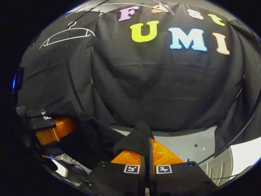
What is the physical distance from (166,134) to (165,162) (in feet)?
3.523

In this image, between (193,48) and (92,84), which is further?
(92,84)

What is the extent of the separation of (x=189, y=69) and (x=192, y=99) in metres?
0.318

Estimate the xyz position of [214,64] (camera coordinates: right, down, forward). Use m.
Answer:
(0.723, -0.361, 0.505)

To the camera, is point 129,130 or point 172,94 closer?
point 172,94

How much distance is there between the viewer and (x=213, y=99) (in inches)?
25.32

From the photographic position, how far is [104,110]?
41.99 inches

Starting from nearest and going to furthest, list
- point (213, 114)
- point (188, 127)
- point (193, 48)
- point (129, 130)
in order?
point (193, 48) < point (213, 114) < point (188, 127) < point (129, 130)

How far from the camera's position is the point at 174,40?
1.921ft

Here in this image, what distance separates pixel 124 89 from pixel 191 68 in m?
0.658

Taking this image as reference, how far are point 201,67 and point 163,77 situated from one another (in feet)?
1.214

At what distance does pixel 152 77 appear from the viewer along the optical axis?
30.25 inches

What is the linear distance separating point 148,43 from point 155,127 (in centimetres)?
100.6

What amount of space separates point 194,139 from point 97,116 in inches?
48.75

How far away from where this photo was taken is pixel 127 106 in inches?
37.97

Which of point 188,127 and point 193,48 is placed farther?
point 188,127

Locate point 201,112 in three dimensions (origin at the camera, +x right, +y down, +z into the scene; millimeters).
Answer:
(741, 173, 744)

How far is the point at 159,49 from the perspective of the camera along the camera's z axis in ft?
2.175

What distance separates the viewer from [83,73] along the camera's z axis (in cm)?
84.9

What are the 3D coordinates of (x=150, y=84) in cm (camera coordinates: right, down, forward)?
(17.6, -13.6, 79.5)

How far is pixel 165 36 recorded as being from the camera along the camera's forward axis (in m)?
0.603

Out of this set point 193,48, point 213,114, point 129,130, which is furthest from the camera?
point 129,130

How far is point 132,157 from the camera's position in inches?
3.24
